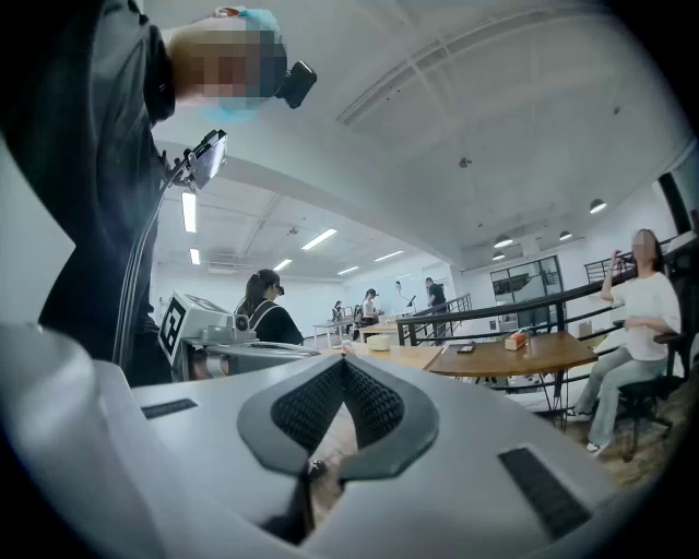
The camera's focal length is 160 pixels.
1. From the camera's viewpoint, is point (365, 134) closer in than point (442, 213)?
Yes
2. Tell me how far into the scene point (433, 146) sits, measured from the camera.
2.25m
3. Point (370, 180) is how far from the camera?
1.96m
4. Compute the depth of point (393, 126) in camera coordinates.
1.91m
5. camera to point (452, 356) distance pls
1.09m
6. Point (241, 230) is less than 8m from camera, true?
Yes
